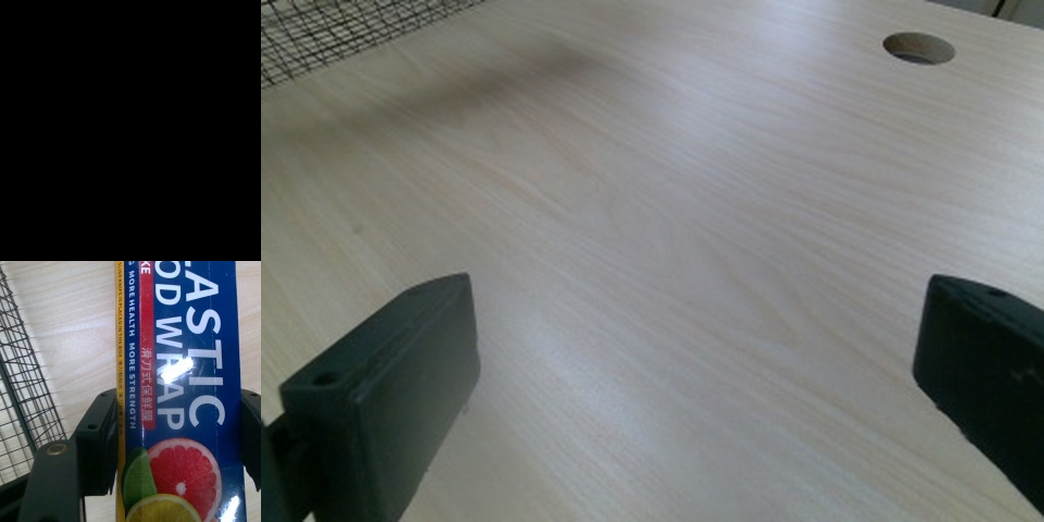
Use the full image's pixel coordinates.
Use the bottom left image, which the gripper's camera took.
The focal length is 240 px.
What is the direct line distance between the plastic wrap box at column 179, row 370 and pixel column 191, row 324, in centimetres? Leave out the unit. 1.8
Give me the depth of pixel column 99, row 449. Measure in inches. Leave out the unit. 2.9
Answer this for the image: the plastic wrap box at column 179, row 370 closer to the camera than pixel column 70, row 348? yes
